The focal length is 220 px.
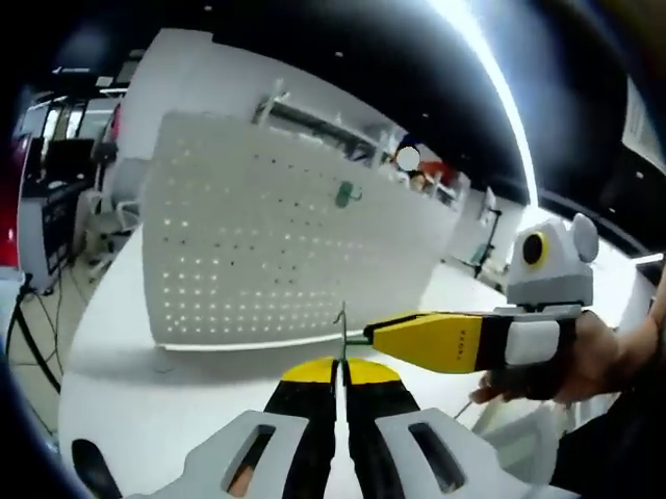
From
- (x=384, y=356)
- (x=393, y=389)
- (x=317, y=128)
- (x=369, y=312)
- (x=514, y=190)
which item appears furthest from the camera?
(x=514, y=190)

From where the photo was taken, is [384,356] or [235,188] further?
[384,356]

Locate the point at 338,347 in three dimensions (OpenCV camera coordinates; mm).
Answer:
(6, 209, 467)

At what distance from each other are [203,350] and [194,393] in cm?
9.8

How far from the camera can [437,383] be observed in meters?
0.41

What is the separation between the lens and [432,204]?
49.6 centimetres

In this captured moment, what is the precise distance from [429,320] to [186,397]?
0.35 metres

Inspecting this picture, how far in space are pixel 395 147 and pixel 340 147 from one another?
77.4 cm

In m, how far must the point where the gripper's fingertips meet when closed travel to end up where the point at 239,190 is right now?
0.23

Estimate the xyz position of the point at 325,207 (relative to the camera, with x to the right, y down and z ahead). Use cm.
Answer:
(-1.7, -7.5, 34.4)

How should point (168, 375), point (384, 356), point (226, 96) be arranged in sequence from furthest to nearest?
point (226, 96) → point (384, 356) → point (168, 375)

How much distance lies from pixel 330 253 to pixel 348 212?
7.7 cm

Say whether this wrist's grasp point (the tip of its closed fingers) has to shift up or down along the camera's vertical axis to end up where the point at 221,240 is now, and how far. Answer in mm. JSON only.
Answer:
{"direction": "up", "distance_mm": 70}

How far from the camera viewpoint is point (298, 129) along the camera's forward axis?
92.94 inches

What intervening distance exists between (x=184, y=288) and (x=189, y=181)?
15.5 cm

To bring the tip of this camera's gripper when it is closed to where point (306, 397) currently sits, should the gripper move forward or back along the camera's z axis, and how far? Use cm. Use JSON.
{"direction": "back", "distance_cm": 5.4}

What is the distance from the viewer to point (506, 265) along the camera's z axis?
118.66 inches

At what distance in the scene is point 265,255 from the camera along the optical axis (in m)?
0.32

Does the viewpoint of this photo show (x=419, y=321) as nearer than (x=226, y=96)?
Yes

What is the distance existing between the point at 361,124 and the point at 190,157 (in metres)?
3.32

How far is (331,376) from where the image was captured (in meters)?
0.09

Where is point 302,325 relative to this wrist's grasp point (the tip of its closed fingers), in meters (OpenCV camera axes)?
(-0.065, 0.093, 0.302)

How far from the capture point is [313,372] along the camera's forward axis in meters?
0.09

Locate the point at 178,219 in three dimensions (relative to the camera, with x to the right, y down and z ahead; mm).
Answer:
(-204, -45, 231)

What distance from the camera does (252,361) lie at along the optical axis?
35.0cm

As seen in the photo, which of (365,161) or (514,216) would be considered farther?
(514,216)

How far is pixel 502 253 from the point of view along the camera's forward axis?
148.98 inches
